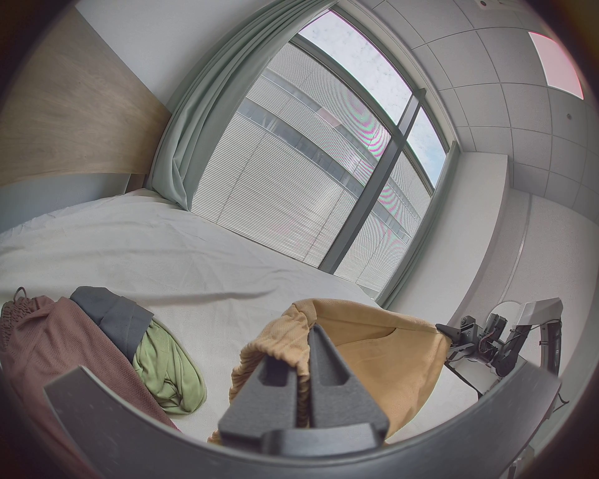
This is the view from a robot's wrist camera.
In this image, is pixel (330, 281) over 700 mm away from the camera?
yes
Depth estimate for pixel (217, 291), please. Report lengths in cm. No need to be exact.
Around 42 cm.
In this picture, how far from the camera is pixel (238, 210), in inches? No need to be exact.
That's 43 in.
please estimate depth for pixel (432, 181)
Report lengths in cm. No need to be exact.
Roughly 179 cm.
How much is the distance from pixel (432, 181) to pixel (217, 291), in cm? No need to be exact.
I get 271 cm.
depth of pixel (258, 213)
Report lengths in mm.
I'd say 1147 mm.
